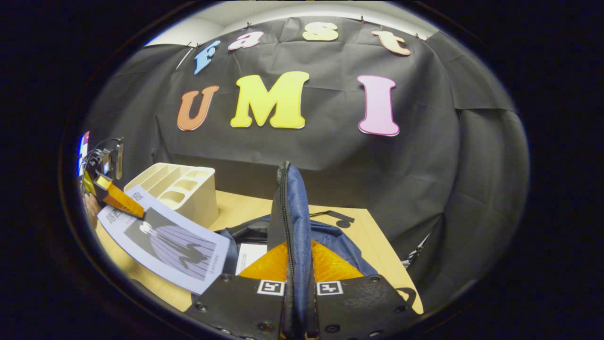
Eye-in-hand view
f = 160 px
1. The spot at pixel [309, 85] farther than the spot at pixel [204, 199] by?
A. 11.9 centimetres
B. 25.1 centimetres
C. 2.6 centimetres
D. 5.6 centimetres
A
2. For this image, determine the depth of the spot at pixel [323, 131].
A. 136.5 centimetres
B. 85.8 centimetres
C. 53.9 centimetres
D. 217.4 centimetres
C
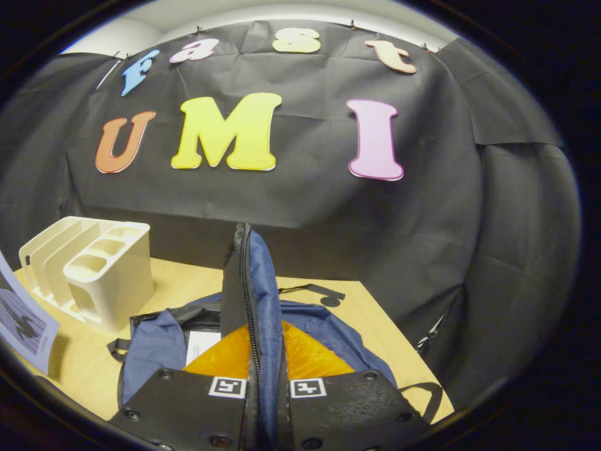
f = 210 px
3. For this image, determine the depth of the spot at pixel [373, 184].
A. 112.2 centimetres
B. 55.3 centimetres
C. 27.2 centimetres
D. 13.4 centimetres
B
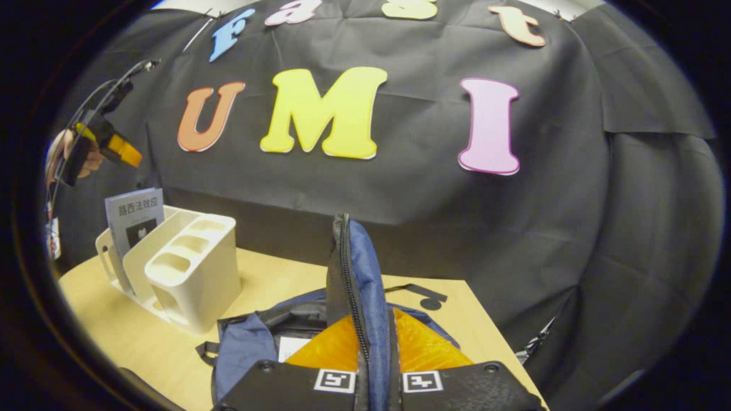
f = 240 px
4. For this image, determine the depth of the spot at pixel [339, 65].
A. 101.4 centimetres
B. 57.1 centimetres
B
